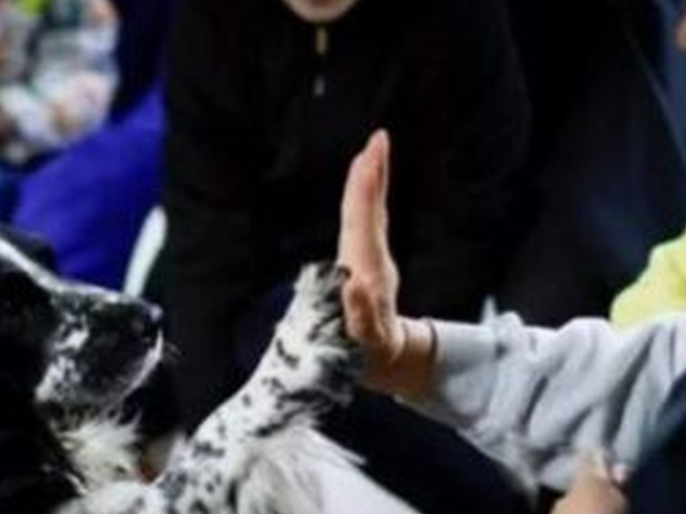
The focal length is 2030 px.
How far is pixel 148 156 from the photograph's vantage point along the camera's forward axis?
3.60 m

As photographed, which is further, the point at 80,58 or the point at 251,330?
the point at 80,58

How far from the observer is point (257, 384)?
1.99 meters

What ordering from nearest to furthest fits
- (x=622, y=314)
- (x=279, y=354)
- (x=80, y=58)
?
(x=279, y=354)
(x=622, y=314)
(x=80, y=58)

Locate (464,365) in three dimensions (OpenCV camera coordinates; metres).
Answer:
(0.11, 0.10, 1.78)

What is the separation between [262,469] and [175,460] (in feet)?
0.41

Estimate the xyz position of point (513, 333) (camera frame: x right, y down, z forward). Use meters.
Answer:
(0.15, 0.07, 1.79)

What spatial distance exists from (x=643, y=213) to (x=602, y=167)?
11cm

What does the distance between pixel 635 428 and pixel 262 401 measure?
40cm

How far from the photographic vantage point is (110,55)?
12.7 feet

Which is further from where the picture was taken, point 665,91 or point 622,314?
point 665,91

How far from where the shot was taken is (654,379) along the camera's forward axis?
1.74 metres

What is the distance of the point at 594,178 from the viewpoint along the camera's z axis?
2885 mm

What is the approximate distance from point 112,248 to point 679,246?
4.45 feet

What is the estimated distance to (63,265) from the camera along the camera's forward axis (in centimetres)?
338

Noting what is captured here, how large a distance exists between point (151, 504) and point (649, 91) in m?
1.18

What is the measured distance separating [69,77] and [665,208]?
4.60 feet

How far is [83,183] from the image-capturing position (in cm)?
354

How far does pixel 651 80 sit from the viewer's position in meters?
2.88

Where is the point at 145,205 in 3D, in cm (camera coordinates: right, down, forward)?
(-35, -9, 357)

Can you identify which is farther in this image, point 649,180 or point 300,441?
point 649,180

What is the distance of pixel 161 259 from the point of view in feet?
9.98

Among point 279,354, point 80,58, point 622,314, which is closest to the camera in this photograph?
point 279,354
